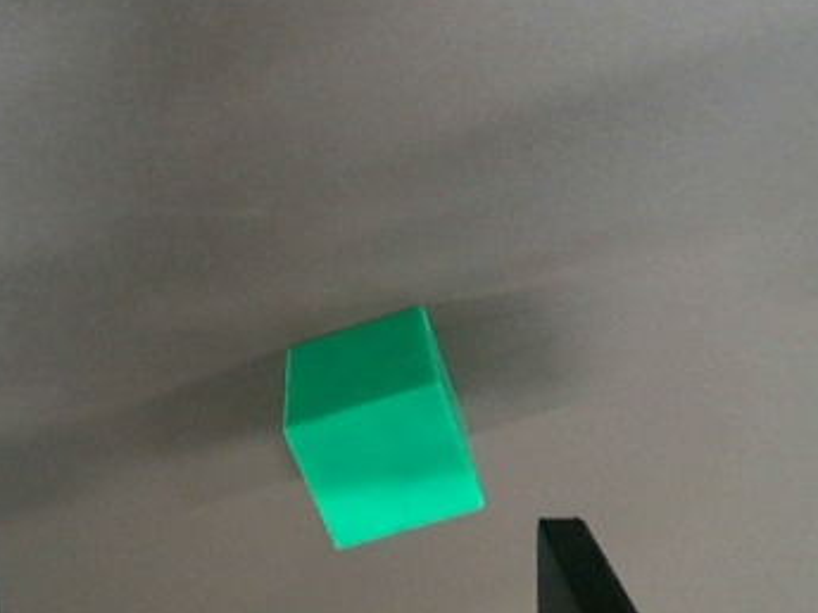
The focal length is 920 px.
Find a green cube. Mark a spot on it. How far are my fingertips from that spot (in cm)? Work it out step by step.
Where the fingertips would meet: at (268, 535), depth ≈ 16.4 cm
Green cube: at (374, 424), depth ≈ 19.8 cm
Ahead = object depth − fingertip depth = 19.8 − 16.4 = 3.4 cm
Right of the fingertips ≈ 2.1 cm
Down from the fingertips ≈ -1.2 cm
Straight-line distance = √(ahead² + right² + down²) = √(3.4² + 2.1² + (-1.2)²) = 4.2 cm
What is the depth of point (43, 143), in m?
0.210
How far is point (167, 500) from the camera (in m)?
0.246
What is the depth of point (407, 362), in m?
0.205
